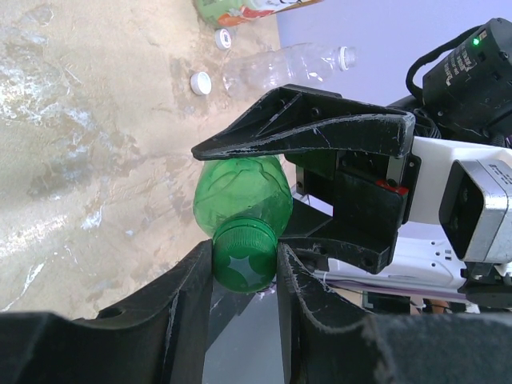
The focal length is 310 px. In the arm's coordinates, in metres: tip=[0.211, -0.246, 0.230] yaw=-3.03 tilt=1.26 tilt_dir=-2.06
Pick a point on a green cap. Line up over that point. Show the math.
Green cap: pixel (244, 240)
Where the gripper would land: (16, 231)
Offset right in the image ≈ -0.012 m (as if seen from straight overhead; perspective puts the point's pixel right of the landing spot)
Offset up in the image ≈ 0.004 m
Image right, in the arm's axes = (cos(yaw), sin(yaw)) = (cos(-3.03), sin(-3.03)) = (-0.994, -0.111)
Image up, in the arm's axes = (-sin(yaw), cos(yaw)) = (0.111, -0.994)
Move = offset right × image right + offset up × image up = -0.012 × (-0.994, -0.111) + 0.004 × (0.111, -0.994) = (0.012, -0.003) m
Goal = tip + move = (0.211, -0.246) + (0.012, -0.003) = (0.223, -0.249) m
Distance to move = √(0.012² + (-0.003)²) = 0.012 m
Already lined up (within 0.02 m)? 0.012 < 0.02, so yes
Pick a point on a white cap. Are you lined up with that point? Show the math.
White cap: pixel (200, 80)
Where the gripper would land: (16, 231)
Offset right in the image ≈ 0.209 m
Offset up in the image ≈ 0.204 m
Image right, in the arm's axes = (cos(yaw), sin(yaw)) = (cos(-3.03), sin(-3.03)) = (-0.994, -0.111)
Image up, in the arm's axes = (-sin(yaw), cos(yaw)) = (0.111, -0.994)
Move = offset right × image right + offset up × image up = 0.209 × (-0.994, -0.111) + 0.204 × (0.111, -0.994) = (-0.185, -0.226) m
Goal = tip + move = (0.211, -0.246) + (-0.185, -0.226) = (0.026, -0.472) m
Distance to move = √((-0.185)² + (-0.226)²) = 0.292 m
Lined up (within 0.02 m)? 0.292 ≥ 0.02, so no
